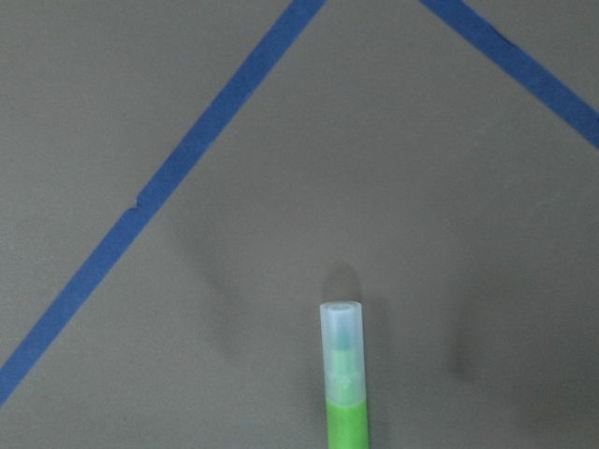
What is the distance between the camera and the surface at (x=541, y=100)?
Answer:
I'd estimate 163mm.
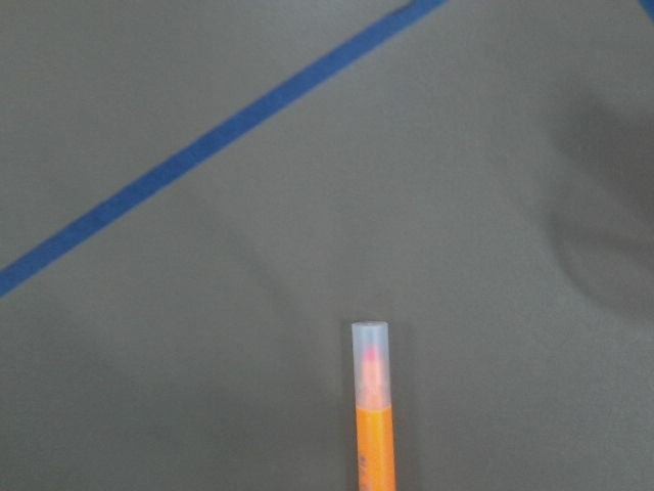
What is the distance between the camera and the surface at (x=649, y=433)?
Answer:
I'd estimate 209mm.
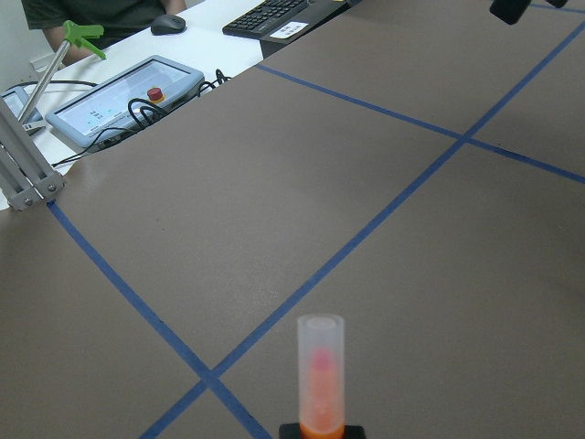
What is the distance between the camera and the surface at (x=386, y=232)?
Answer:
I'd estimate 432mm.
